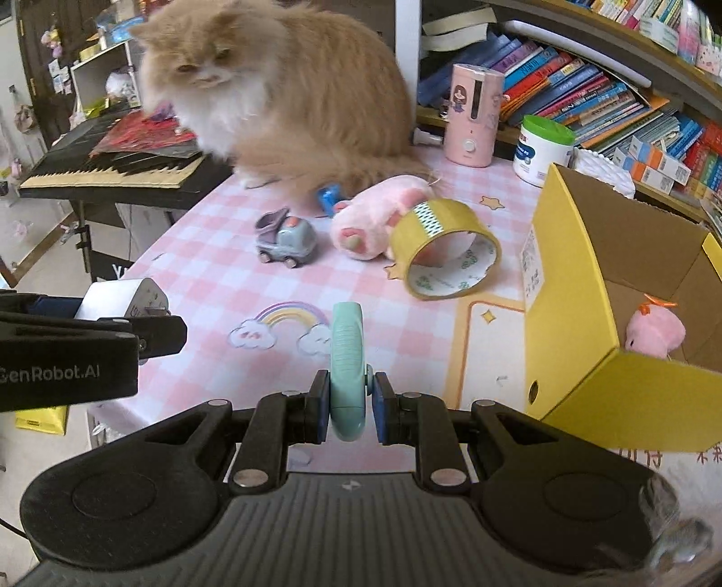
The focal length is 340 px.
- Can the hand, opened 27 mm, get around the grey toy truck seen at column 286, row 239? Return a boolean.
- False
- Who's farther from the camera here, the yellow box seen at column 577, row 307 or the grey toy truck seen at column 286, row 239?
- The grey toy truck, by depth.
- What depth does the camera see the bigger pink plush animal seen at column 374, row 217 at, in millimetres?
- Roughly 303 mm from the viewpoint.
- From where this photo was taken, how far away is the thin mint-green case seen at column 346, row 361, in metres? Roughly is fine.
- Approximately 0.13 m.
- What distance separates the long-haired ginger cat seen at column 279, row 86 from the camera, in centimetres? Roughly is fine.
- That's 32 cm.
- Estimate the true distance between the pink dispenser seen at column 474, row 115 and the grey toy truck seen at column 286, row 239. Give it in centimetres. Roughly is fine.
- About 35 cm, straight-line.
